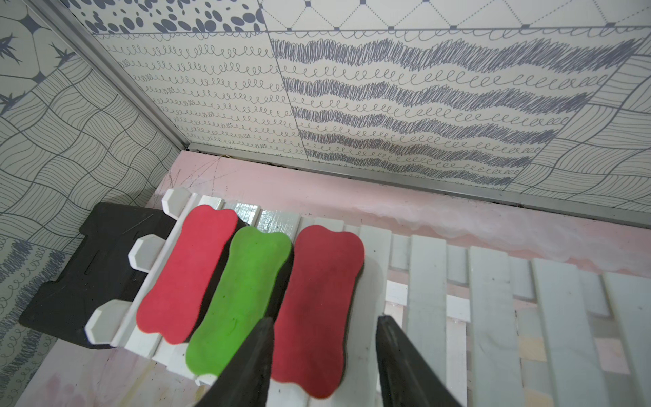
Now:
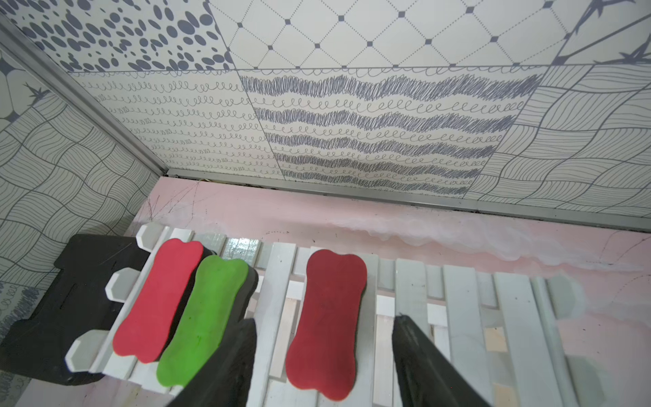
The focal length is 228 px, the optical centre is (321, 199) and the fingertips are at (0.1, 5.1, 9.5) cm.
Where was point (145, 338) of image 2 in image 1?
[172, 315]
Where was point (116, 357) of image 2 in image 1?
[139, 333]
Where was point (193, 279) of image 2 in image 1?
[227, 252]
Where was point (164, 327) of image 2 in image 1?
[194, 304]
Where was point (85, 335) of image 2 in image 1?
[106, 305]
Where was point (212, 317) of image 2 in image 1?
[250, 298]
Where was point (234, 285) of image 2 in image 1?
[276, 262]
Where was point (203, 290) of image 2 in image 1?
[239, 266]
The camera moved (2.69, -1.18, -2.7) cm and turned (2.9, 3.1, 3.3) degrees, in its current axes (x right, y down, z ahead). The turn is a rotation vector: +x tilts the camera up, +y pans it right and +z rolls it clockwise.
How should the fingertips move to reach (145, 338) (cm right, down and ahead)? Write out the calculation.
Same point in image 1: (172, 315)
Lens distortion: small
Without the rotation = (172, 315) rotated by (-2.9, -3.1, -3.3) degrees = (157, 344)
Parallax in x = 157 − 145 = 12 px
Pixels from centre = 157 − 321 = -164 px
Depth = (focal length × move right − pixels from centre × move ahead) / parallax = (228 × 2.69 − (-164) × (-2.7)) / 12 = (613.32 − 442.8) / 12 = 170.52 / 12 = 14.2 cm
Right of the camera ≈ -11.0 cm
Down from the camera ≈ 8.2 cm
From the fingertips = (right, down, depth) − fingertips = (-11.0, 8.2, 14.2) − (0.1, 5.1, 9.5) = (-11.1, 3.1, 4.7) cm
Between the fingers? no
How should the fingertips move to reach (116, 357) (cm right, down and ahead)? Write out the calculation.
Same point in image 1: (139, 333)
Lens distortion: small, but non-square pixels can throw off triangulation
Depth by eye ≈ 15.5 cm
Right of the camera ≈ -14.0 cm
Down from the camera ≈ 10.1 cm
From the fingertips = (right, down, depth) − fingertips = (-14.0, 10.1, 15.5) − (0.1, 5.1, 9.5) = (-14.1, 5.0, 6.0) cm
Between the fingers? no
